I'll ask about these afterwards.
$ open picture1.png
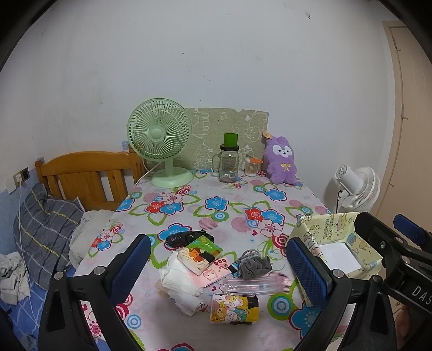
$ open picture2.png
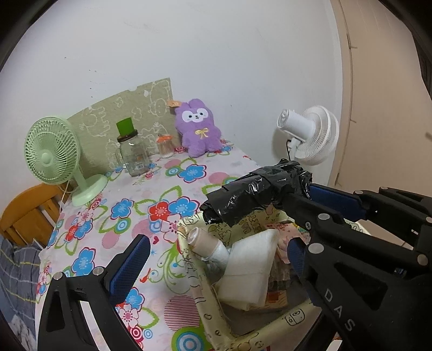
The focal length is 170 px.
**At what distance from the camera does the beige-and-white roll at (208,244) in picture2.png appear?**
Approx. 18.1 cm

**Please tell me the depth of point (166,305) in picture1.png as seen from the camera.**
Approx. 21.9 cm

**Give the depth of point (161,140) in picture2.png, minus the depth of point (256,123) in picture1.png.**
-17.5 cm

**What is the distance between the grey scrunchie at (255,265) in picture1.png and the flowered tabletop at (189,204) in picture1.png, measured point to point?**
Approx. 30.1 cm

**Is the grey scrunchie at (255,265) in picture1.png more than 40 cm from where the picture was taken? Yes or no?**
No

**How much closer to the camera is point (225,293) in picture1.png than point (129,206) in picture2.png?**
12.8 cm

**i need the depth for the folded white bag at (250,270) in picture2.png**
Approx. 15.2 cm

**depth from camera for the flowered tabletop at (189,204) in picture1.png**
Approx. 50.0 cm

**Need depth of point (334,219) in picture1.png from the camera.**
Approx. 29.4 cm

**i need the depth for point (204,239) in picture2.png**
Approx. 17.9 cm

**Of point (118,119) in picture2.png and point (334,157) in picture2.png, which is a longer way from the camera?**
Point (334,157) in picture2.png

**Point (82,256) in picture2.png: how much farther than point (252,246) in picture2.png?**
Approx. 8.8 cm

